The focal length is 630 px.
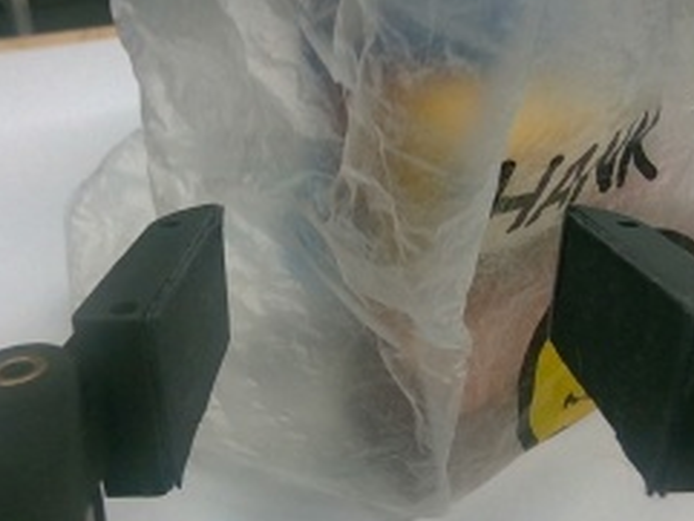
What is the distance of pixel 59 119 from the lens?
37.1 centimetres

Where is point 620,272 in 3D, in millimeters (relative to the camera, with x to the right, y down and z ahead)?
(39, 2, 88)

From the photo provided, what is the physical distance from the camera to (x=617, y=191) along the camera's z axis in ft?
0.628

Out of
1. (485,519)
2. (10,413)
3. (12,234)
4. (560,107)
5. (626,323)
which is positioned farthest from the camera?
(12,234)

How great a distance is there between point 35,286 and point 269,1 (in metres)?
0.189

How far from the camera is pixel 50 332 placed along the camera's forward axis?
25.7 centimetres

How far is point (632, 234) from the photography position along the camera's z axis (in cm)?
9.5

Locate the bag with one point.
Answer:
(418, 214)

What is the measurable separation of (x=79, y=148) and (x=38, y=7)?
5.563ft

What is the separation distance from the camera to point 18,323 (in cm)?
25.8

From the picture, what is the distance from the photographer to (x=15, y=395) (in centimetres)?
6.8

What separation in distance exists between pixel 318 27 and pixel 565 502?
0.195 metres

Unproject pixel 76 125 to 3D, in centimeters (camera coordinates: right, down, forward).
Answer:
(-15.9, -7.9, 36.8)

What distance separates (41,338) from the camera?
0.836ft

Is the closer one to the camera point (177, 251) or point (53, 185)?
point (177, 251)

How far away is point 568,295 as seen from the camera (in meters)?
0.104

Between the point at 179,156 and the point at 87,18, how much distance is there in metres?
1.908

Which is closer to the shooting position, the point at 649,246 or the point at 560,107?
the point at 649,246
